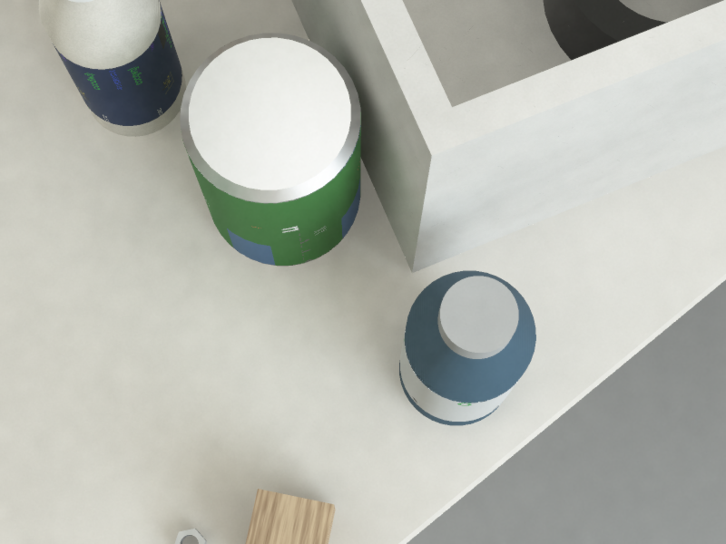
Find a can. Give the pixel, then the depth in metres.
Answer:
(275,146), 0.518 metres

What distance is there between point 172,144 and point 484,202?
173 millimetres

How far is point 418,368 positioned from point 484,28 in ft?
0.686

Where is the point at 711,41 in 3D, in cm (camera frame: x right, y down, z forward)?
(12.6, -8.4, 46.5)

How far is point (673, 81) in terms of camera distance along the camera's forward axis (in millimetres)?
489

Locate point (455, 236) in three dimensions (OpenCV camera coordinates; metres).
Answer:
(0.042, -0.016, 0.583)

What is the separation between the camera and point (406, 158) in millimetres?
507

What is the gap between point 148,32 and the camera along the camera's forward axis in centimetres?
54.7

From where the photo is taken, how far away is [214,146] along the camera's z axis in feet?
1.699

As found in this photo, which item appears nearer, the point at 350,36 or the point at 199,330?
the point at 350,36

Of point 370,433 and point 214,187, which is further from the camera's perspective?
point 370,433

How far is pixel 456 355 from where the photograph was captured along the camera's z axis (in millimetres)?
501

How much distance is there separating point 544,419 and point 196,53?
0.250 meters

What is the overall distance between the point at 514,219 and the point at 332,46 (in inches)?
4.57

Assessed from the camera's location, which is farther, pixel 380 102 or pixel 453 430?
pixel 453 430

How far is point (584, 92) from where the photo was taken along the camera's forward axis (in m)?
0.460

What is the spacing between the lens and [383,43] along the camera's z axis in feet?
1.523

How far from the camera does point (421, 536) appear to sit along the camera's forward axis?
4.924 feet
